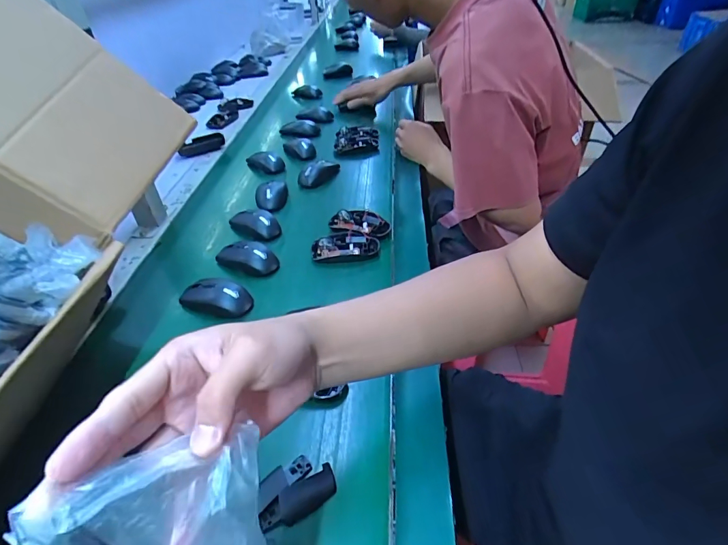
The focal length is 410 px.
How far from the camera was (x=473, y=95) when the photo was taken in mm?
586

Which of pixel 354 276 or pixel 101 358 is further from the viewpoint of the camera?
pixel 354 276

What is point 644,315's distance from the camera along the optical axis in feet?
0.743

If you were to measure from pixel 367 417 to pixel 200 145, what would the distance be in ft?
2.627

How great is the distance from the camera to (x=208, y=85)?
4.168 feet

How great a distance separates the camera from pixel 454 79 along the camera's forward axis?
1.912 ft

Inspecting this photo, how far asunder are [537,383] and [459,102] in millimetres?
838

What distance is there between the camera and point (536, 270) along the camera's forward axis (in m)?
0.376

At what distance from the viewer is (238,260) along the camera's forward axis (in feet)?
2.017

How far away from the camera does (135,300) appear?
2.042 ft

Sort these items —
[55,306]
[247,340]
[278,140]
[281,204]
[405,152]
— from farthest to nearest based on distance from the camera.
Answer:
[278,140] → [405,152] → [281,204] → [55,306] → [247,340]

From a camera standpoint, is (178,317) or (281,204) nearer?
(178,317)

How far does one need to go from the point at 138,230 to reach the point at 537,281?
0.640 meters

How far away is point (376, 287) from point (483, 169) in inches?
9.92

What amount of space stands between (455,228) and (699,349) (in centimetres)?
74.4

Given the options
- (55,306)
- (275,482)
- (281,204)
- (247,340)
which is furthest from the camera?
(281,204)

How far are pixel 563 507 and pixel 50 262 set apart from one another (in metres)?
0.510

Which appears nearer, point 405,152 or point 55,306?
point 55,306

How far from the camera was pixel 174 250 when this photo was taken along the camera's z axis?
70.3cm

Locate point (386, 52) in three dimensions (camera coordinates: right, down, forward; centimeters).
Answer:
(8.4, -81.5, 151.5)

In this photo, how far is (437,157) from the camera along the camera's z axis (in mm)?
814

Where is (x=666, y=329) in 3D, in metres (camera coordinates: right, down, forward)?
(0.157, 0.030, 0.213)

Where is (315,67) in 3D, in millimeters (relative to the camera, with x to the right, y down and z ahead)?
(-213, -899, 1792)
